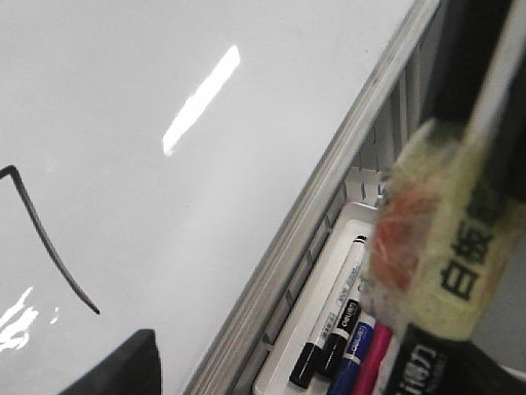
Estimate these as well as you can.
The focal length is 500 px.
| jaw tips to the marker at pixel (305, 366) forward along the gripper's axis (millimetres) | 224 |
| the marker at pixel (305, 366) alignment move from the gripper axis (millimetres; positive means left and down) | -9, 164 |
